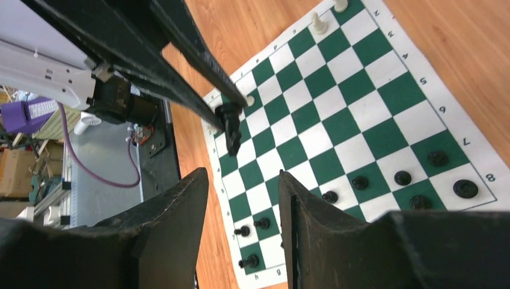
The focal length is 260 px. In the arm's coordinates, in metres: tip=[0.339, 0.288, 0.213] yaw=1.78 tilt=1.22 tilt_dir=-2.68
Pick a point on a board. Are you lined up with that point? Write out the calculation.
Board: pixel (356, 109)
Spot straight below the gripper: (343, 194)
Error right in the image ~ 0.027 m
Error up in the image ~ 0.100 m
Image right, in the arm's axes = (cos(yaw), sin(yaw)) = (cos(1.78), sin(1.78)) = (-0.208, 0.978)
Image up, in the arm's axes = (-sin(yaw), cos(yaw)) = (-0.978, -0.208)
Move = error right * image right + error up * image up = 0.027 * (-0.208, 0.978) + 0.100 * (-0.978, -0.208) = (-0.103, 0.006) m
Target = tip + move = (0.339, 0.288) + (-0.103, 0.006) = (0.236, 0.294) m
Length of the move = sqrt((-0.103)**2 + 0.006**2) = 0.103 m
Lined up (within 0.02 m)? 0.103 >= 0.02, so no
